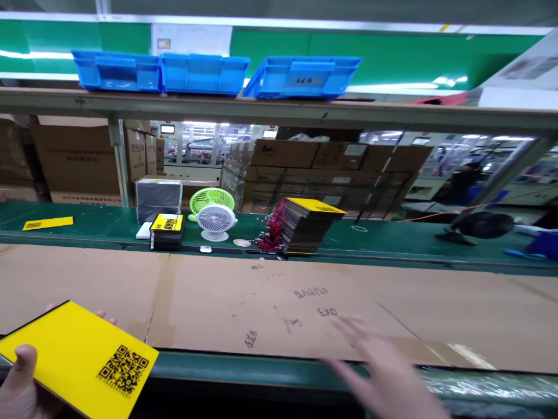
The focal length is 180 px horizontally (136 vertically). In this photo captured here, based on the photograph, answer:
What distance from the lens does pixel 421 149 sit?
150.6cm

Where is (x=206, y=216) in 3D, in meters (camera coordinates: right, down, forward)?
(-0.258, 0.035, 0.673)

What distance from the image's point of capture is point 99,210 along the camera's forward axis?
2.414 feet

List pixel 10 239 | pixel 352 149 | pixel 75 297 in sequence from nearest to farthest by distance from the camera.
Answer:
pixel 75 297 < pixel 10 239 < pixel 352 149

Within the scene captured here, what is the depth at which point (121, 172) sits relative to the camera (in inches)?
30.05

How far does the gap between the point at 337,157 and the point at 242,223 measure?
721mm

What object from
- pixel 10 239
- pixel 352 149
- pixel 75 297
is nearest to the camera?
pixel 75 297

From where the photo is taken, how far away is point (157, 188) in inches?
25.19

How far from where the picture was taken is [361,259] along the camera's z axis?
0.934 meters

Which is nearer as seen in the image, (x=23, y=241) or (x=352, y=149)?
(x=23, y=241)

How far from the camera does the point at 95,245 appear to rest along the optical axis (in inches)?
18.85

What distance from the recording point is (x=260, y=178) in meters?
1.168

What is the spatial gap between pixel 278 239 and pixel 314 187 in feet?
2.261

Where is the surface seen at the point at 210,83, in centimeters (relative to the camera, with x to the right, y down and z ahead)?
(-17.1, -46.4, 47.9)

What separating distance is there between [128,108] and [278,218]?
29.88 inches

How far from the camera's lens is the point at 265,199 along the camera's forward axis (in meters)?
1.287

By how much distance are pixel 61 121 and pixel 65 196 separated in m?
0.599

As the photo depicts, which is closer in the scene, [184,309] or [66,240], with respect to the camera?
[184,309]

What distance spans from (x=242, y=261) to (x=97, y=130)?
112.2cm

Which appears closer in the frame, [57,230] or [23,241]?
[23,241]

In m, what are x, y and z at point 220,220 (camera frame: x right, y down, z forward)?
(-0.202, 0.054, 0.684)

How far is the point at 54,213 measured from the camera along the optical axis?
0.582 meters

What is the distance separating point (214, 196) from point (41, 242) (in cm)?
77.1
